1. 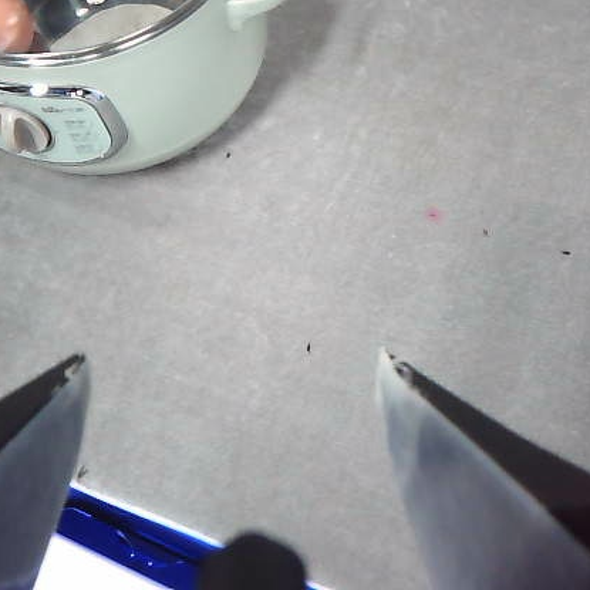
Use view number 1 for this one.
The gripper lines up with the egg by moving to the left.
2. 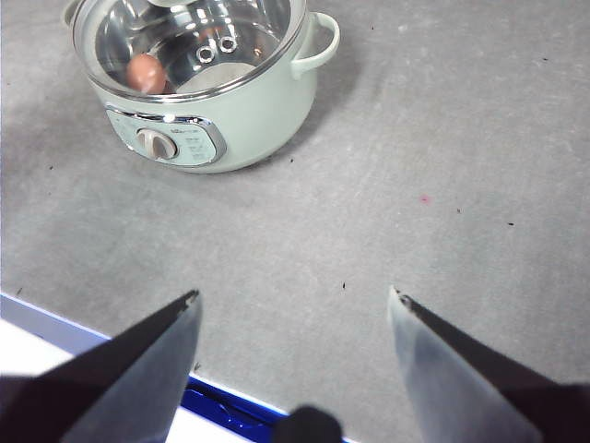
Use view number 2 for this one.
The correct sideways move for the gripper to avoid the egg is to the right.
